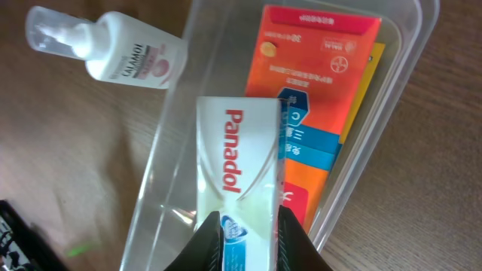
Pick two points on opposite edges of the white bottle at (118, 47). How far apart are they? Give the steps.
Actual size: about 13.9 cm
Edge pixels: (26, 32), (186, 59)
Size in pixels = sqrt((186 - 26)^2 + (59 - 32)^2) = 162 px
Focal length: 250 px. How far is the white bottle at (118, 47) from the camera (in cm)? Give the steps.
Distance from the camera = focal length * actual size / size in pixels = 250 * 13.9 / 162 = 21.5 cm
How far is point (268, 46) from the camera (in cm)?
15.5
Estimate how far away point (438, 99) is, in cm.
18.5
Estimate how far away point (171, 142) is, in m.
0.306
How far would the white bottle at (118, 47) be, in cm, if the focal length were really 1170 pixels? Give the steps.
Distance from the camera = focal length * actual size / size in pixels = 1170 * 13.9 / 162 = 100.4 cm
